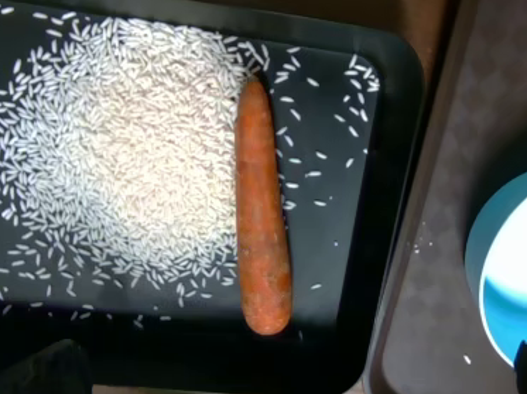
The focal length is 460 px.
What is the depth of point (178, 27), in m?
0.22
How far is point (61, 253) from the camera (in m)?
0.25
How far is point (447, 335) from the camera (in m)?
0.28
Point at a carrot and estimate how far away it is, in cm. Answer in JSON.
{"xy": [263, 257], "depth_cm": 23.0}
